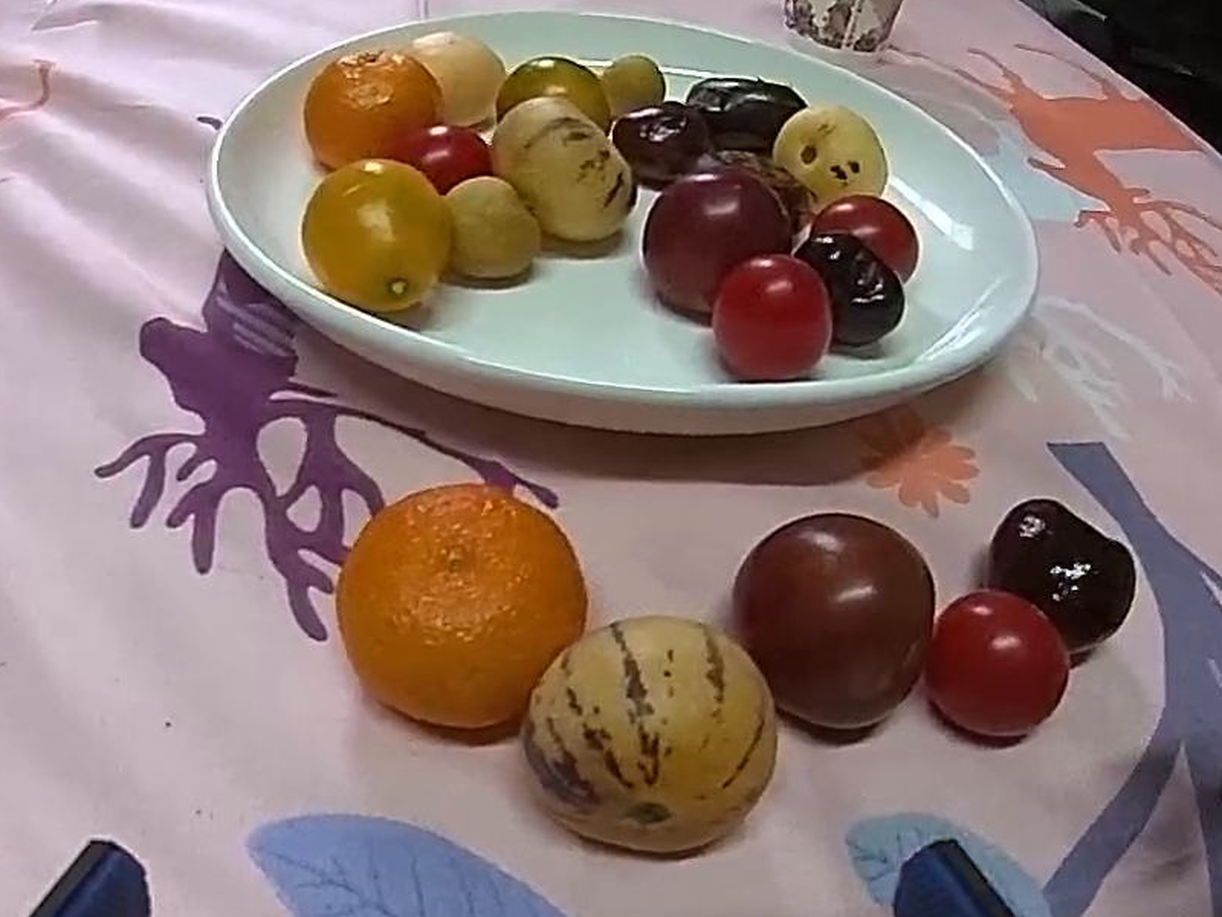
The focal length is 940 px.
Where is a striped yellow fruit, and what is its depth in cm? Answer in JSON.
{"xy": [649, 738], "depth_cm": 13.8}
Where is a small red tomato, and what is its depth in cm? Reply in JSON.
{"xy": [996, 668], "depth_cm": 16.6}
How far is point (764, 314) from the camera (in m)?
0.211
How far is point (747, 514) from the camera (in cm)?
20.7
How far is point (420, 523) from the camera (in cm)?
16.5
